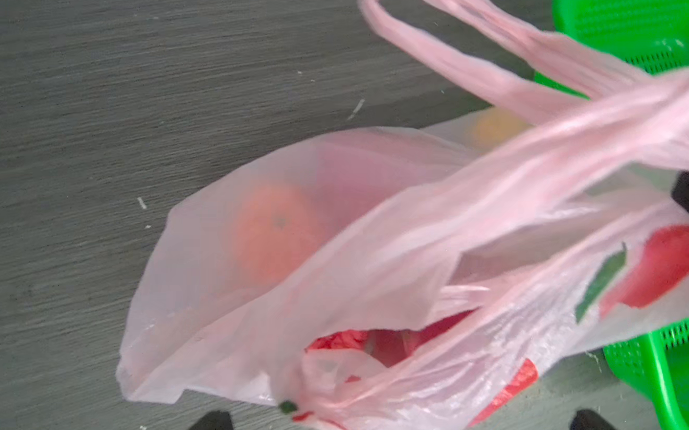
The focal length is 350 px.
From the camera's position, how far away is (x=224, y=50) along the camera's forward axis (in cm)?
32.4

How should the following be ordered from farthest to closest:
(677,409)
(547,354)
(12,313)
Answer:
(12,313), (677,409), (547,354)

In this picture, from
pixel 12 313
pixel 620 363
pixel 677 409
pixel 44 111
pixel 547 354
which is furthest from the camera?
pixel 44 111

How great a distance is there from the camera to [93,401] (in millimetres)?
282

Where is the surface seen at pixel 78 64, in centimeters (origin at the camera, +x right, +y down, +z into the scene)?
(-20.6, -11.0, 31.8)

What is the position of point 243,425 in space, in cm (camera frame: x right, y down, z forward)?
(-7.7, 15.5, 28.2)

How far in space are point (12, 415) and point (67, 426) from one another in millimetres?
36

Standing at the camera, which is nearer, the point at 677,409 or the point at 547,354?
the point at 547,354

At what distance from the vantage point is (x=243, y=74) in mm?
322

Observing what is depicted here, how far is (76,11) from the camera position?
1.062ft

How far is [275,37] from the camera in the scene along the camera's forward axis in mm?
328

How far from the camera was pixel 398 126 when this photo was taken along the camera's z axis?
1.050ft

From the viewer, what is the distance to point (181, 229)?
30.2 centimetres

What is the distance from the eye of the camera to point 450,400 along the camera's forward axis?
0.436ft

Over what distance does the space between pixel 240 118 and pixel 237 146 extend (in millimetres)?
23

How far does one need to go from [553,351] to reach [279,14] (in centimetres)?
32.7

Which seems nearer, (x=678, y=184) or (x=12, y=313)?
(x=678, y=184)

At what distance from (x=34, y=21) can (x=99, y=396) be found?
27.6 centimetres

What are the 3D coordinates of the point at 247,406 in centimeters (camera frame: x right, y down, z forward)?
(-7.4, 14.2, 28.4)

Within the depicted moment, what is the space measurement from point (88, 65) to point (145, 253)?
14.8 cm

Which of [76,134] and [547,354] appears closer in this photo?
[547,354]

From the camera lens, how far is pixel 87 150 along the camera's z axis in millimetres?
309
